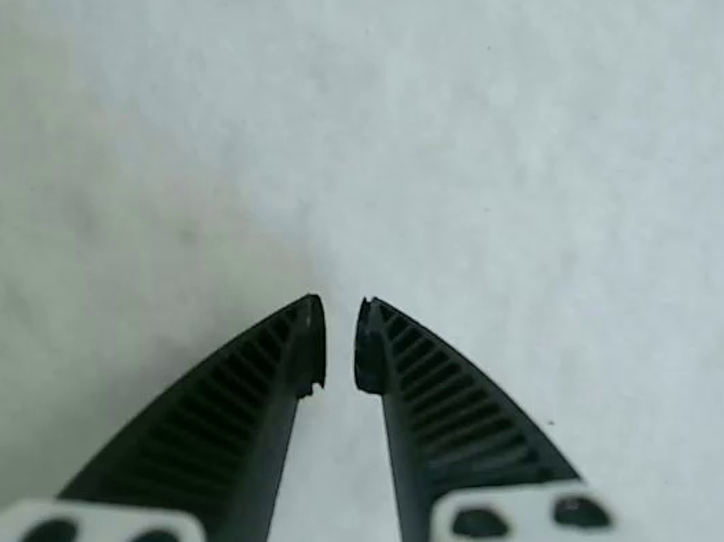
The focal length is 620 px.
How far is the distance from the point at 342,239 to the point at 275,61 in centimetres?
4.9

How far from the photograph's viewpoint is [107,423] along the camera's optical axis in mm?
150

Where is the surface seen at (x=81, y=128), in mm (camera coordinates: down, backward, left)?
(-34, -149, 67)

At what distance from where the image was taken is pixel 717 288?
0.607ft

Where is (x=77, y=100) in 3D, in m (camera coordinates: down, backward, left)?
(-0.041, -0.149, 0.068)

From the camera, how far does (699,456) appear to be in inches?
7.28

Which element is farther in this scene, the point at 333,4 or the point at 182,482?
the point at 333,4

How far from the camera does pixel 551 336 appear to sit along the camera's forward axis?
173mm

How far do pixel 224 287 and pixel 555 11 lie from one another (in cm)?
12.0

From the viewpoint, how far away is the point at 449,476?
89 mm

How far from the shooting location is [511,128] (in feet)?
0.557

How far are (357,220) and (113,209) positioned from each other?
6.0cm

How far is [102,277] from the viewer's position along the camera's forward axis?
150 millimetres

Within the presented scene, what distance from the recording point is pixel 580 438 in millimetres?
176

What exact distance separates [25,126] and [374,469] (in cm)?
12.0

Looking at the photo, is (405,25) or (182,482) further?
(405,25)

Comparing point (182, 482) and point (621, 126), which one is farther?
point (621, 126)

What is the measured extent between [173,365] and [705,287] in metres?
0.153

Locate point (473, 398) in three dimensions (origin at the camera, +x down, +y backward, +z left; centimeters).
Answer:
(2.1, -10.2, -1.8)

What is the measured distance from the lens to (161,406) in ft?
0.323

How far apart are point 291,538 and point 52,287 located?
8.3 centimetres
